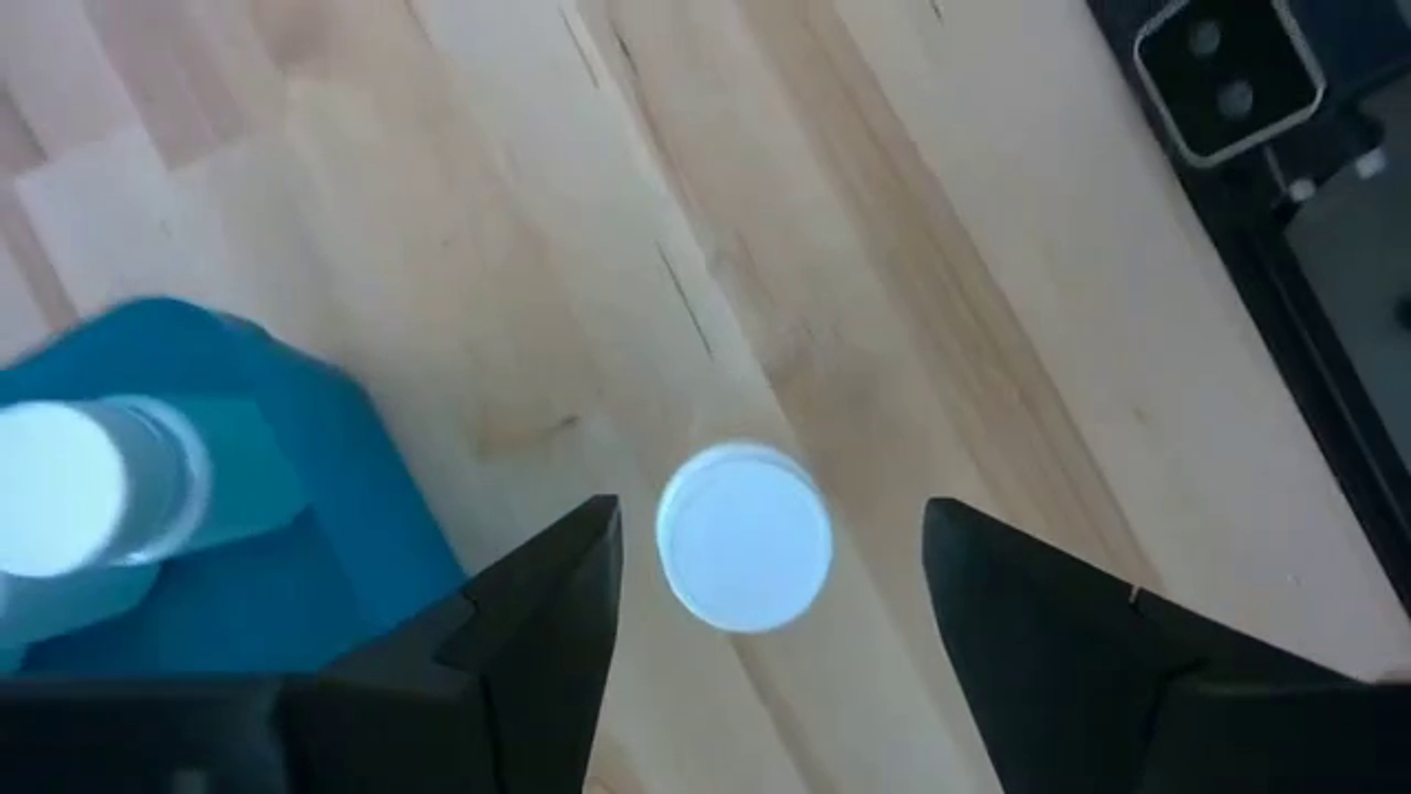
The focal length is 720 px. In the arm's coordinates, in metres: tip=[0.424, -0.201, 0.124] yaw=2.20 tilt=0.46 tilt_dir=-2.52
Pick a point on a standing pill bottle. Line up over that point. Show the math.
Standing pill bottle: at (746, 537)
Spot straight below the gripper: (760, 517)
Gap right in the picture ≈ -0.003 m
Gap up in the picture ≈ -0.004 m
Picture right, in the arm's axes = (cos(yaw), sin(yaw)) = (cos(2.20), sin(2.20)) = (-0.589, 0.808)
Picture up, in the arm's axes = (-sin(yaw), cos(yaw)) = (-0.808, -0.589)
Move = gap right * picture right + gap up * picture up = -0.003 * (-0.589, 0.808) + (-0.004) * (-0.808, -0.589) = (0.005, 0.000) m
Target = tip + move = (0.424, -0.201) + (0.005, 0.000) = (0.429, -0.201) m
Distance to move = sqrt(0.005^2 + 0.000^2) = 0.005 m
Lined up before moving (within 0.02 m)? 0.005 < 0.02, so yes
